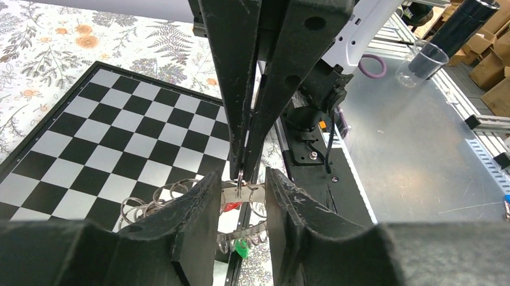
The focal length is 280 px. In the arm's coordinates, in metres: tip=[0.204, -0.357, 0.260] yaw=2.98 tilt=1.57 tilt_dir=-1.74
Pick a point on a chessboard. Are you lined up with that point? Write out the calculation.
Chessboard: at (132, 136)
Spot straight below the gripper: (200, 280)
Error right in the picture ≈ -0.119 m
Error up in the picture ≈ 0.184 m
Picture right, in the arm's axes = (cos(yaw), sin(yaw)) = (cos(2.98), sin(2.98)) = (-0.987, 0.161)
Picture up, in the arm's axes = (-sin(yaw), cos(yaw)) = (-0.161, -0.987)
Move = error right × picture right + error up × picture up = -0.119 × (-0.987, 0.161) + 0.184 × (-0.161, -0.987) = (0.088, -0.201) m
Goal = tip + move = (0.204, -0.357) + (0.088, -0.201) = (0.292, -0.558) m
Length of the move = √(0.088² + (-0.201)²) = 0.219 m
Lined up (within 0.02 m)? 0.219 ≥ 0.02, so no
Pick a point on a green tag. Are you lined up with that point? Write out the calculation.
Green tag: at (241, 249)
Spot straight below the gripper: (200, 280)
Error right in the picture ≈ 0.048 m
Error up in the picture ≈ 0.035 m
Picture right, in the arm's axes = (cos(yaw), sin(yaw)) = (cos(2.98), sin(2.98)) = (-0.987, 0.161)
Picture up, in the arm's axes = (-sin(yaw), cos(yaw)) = (-0.161, -0.987)
Move = error right × picture right + error up × picture up = 0.048 × (-0.987, 0.161) + 0.035 × (-0.161, -0.987) = (-0.053, -0.027) m
Goal = tip + move = (0.204, -0.357) + (-0.053, -0.027) = (0.151, -0.384) m
Length of the move = √((-0.053)² + (-0.027)²) = 0.059 m
Lined up (within 0.02 m)? 0.059 ≥ 0.02, so no
